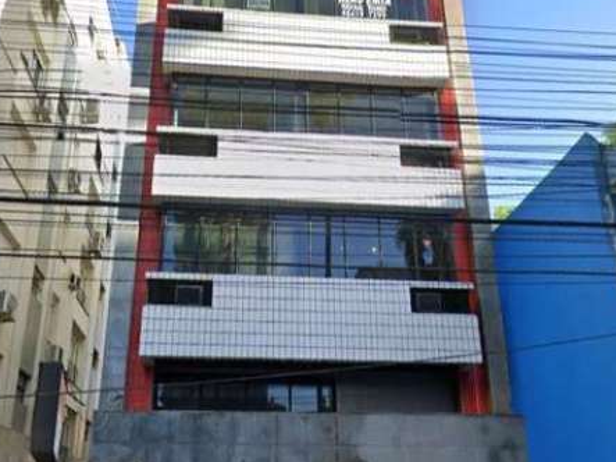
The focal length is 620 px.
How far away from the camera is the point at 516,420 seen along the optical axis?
35.5 feet

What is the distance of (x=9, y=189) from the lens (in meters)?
15.0

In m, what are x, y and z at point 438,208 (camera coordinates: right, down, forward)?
(2.68, -0.46, 12.93)

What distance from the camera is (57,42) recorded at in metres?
18.7

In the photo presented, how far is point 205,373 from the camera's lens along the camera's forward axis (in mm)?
11529

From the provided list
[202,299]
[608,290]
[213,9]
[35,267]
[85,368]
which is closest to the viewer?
[608,290]

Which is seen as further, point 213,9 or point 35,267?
point 35,267

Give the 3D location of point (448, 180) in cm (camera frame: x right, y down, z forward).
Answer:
(289, -104, 1306)

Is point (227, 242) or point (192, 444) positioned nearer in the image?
point (192, 444)

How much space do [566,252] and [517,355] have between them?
2314 millimetres

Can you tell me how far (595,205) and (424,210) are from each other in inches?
151

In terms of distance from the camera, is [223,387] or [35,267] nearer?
[223,387]

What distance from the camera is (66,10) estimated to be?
1975 centimetres

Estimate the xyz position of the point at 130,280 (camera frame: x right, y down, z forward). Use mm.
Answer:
(-3298, 916, 11426)

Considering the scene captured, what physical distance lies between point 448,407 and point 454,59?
769 cm

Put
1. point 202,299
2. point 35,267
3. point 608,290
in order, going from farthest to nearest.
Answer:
point 35,267
point 202,299
point 608,290

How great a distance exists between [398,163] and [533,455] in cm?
612

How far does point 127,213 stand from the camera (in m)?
11.8

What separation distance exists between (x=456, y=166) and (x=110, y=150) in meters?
14.4

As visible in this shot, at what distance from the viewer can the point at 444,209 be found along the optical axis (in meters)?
13.0

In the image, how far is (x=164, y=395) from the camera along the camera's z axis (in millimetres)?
11367

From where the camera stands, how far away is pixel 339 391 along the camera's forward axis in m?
11.8

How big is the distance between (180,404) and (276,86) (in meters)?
7.02
